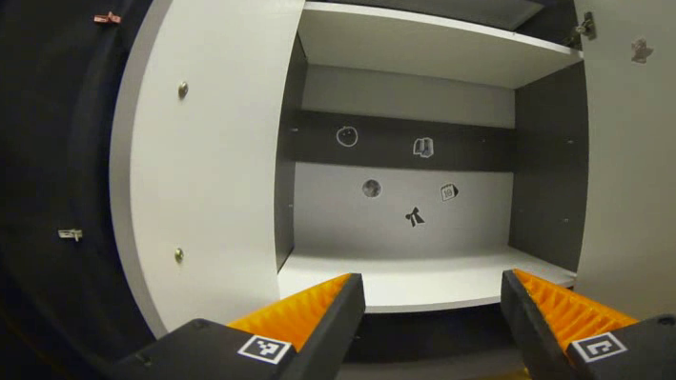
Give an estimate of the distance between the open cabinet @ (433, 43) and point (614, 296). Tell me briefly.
I get 57.0 centimetres.
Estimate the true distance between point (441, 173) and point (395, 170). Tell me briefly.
About 10.9 centimetres, straight-line.
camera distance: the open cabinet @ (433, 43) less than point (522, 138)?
yes
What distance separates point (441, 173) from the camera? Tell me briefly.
The depth is 66.0 centimetres.
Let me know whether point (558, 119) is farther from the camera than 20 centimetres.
yes
